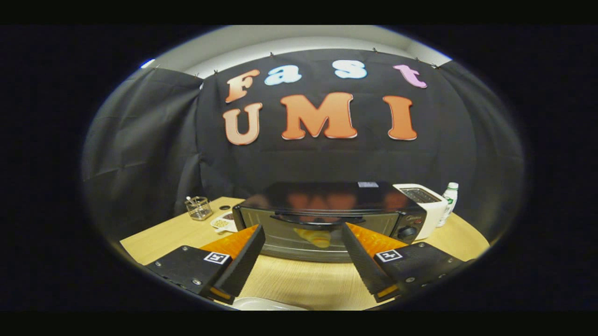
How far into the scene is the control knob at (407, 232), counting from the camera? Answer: Approximately 7.6 inches
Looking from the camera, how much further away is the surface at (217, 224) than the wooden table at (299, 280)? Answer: Approximately 8.8 inches
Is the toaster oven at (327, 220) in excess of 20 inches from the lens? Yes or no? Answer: No
